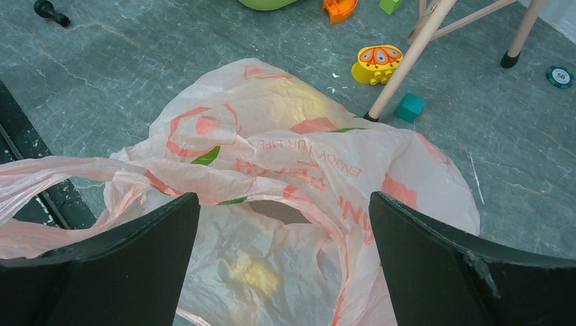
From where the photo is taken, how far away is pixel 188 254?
133 millimetres

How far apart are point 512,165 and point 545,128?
85 mm

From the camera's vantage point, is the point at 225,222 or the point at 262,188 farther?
the point at 225,222

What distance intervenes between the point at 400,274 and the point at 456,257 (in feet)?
0.135

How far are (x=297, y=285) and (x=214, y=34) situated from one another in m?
0.354

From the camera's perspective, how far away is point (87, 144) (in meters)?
0.358

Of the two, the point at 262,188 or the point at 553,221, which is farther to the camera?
the point at 553,221

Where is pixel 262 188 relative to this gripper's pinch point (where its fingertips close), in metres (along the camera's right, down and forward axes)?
(-0.018, 0.002, 0.082)

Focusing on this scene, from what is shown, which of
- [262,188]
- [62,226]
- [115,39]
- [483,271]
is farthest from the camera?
[115,39]

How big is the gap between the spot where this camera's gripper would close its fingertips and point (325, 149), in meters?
0.084

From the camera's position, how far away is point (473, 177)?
1.241 feet

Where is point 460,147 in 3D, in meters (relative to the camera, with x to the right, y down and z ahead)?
(0.233, -0.023, 0.391)

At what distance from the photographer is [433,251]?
0.086 m

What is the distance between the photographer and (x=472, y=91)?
1.384ft

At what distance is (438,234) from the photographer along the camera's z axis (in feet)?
0.288

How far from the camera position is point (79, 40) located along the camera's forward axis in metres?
0.405

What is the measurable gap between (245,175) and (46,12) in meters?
0.399

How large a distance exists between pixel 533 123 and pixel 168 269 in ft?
1.659

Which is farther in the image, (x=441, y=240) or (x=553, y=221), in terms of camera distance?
(x=553, y=221)

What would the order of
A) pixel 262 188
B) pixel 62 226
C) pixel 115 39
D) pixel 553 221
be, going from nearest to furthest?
pixel 262 188 < pixel 62 226 < pixel 553 221 < pixel 115 39

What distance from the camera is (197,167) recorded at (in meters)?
0.244

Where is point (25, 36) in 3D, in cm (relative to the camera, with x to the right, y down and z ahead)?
(-36.0, -17.6, 40.1)

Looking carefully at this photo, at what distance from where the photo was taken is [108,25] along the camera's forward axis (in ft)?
1.364

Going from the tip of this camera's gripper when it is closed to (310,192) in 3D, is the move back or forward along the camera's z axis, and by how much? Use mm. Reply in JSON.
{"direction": "forward", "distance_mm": 86}

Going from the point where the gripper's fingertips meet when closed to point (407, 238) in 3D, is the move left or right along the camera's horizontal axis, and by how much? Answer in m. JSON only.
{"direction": "right", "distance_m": 0.044}

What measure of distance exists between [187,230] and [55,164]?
9.7cm

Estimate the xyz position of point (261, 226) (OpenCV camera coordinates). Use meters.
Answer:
(-0.025, 0.063, 0.295)
